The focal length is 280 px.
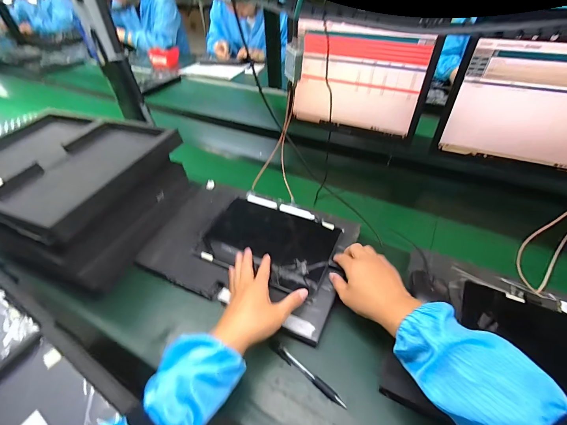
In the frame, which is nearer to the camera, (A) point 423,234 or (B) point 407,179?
(A) point 423,234

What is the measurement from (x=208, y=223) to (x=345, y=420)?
41.4 centimetres

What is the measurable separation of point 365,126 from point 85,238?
688mm

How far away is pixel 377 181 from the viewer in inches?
32.47

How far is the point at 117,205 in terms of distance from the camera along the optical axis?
0.50 meters

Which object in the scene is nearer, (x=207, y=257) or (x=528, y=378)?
(x=528, y=378)

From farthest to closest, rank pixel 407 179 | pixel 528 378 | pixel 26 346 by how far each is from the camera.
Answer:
1. pixel 407 179
2. pixel 26 346
3. pixel 528 378

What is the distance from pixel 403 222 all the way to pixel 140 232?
1.829 feet

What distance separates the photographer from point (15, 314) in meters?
0.56

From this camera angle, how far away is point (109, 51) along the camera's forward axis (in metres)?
0.55

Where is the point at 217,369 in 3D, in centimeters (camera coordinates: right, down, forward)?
(-7.8, 18.6, 33.2)

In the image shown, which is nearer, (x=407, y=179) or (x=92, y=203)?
(x=92, y=203)

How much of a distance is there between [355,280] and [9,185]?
0.64 metres

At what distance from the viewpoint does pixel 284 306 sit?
0.41 metres

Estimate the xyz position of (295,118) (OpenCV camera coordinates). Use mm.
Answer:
(36, -289, 855)

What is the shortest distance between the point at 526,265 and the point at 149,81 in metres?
1.48

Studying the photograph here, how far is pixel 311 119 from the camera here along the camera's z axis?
82.8 cm

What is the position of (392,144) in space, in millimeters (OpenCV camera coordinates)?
(302, -188, 772)

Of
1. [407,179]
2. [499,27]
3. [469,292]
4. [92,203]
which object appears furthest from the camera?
[407,179]

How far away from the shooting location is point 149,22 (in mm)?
1615

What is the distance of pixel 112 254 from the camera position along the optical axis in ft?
1.69

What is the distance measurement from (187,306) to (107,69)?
1.654ft

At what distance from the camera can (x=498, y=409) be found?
265 mm
